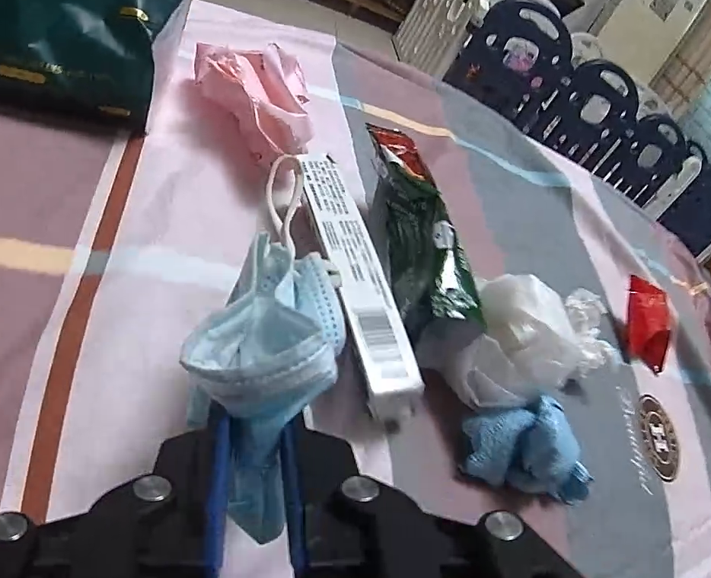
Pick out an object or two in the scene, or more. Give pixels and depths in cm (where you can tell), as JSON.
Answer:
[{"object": "red wrapper", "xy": [649, 320], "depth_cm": 36.4}, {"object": "clear plastic bag", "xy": [524, 335]}, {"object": "blue cloth", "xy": [524, 449], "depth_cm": 20.3}, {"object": "white box", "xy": [360, 282], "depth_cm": 19.2}, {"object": "green snack wrapper", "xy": [425, 244], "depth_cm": 21.8}, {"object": "light blue face mask", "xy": [265, 343], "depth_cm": 10.3}]

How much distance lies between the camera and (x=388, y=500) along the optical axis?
0.257 feet

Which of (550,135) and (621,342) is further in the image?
(550,135)

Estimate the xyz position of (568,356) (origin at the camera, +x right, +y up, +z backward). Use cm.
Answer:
(10.3, -3.1, -20.6)

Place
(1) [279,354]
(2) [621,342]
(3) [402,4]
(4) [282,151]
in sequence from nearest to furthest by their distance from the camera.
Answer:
(1) [279,354] < (4) [282,151] < (2) [621,342] < (3) [402,4]

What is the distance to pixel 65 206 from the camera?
189 millimetres

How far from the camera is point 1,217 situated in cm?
16.8

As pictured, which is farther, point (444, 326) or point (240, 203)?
point (240, 203)

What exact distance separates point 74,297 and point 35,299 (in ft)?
0.057

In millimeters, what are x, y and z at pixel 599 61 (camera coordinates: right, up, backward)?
(885, 751, -1316)

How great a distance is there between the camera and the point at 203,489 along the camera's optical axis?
7.7 centimetres

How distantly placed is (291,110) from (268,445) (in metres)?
0.196

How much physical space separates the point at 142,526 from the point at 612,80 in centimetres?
179.0

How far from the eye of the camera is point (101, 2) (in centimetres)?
18.8

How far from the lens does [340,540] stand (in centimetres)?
7.2

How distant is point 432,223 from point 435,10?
68.22 inches

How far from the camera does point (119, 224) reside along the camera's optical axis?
0.199 metres

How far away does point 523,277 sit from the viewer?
22.0 cm
